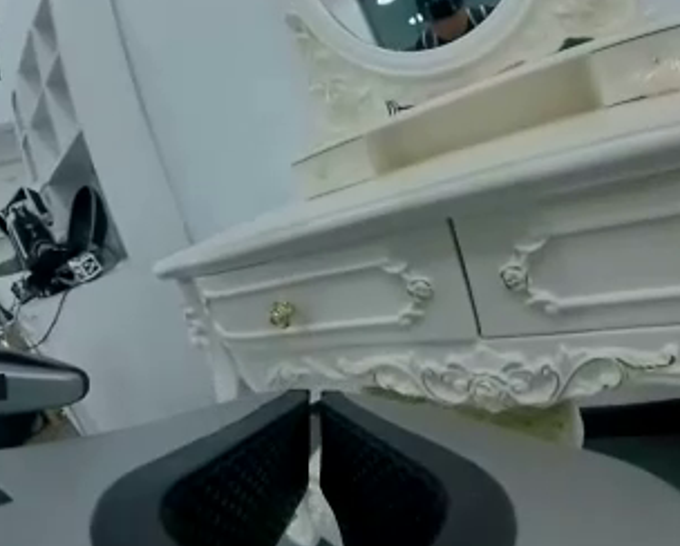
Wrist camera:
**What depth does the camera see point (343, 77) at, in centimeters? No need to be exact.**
About 61 cm

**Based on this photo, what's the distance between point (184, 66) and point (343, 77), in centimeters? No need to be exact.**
About 58 cm

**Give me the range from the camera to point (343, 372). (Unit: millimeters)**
About 402 mm

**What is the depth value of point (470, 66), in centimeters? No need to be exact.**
About 49 cm

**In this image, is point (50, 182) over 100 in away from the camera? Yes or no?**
No

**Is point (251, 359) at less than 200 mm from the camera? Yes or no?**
No

